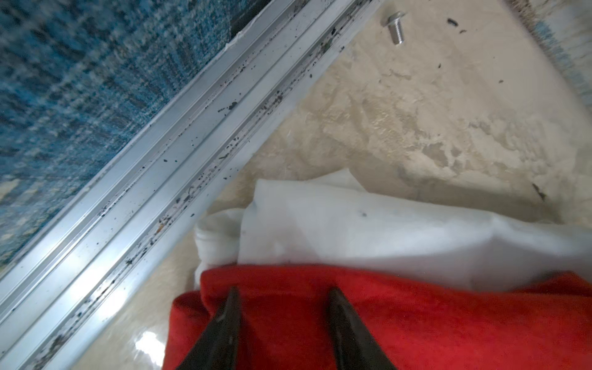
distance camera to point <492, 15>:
0.146 m
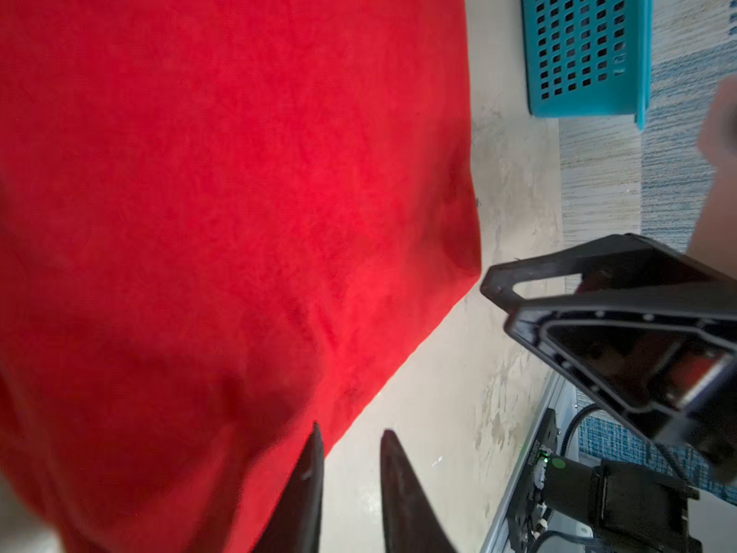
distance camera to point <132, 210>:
0.074 m
